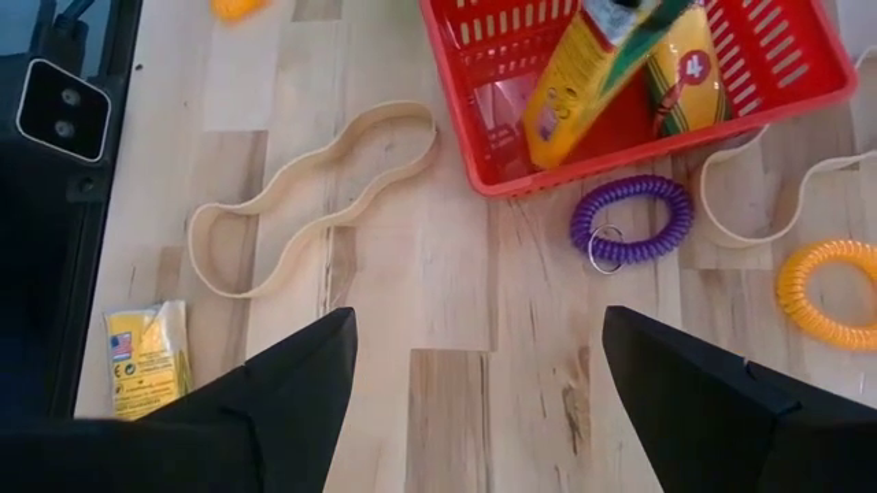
Q1. For alignment with the orange coil at <851, 337>, is a rightward move of the end effector required? (yes/no)
A1. Yes.

Q2. What's the left-right and up-down distance between where the gripper is pointing and the red basket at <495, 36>?
A2. Right by 1.5cm / up by 7.8cm.

Q3. What's the along-axis gap between the gripper tips and the orange coil at <851, 337>?
A3. 7.4cm.

Q4. Could you estimate how far the red basket is from the camera?
A4. 24.1cm.

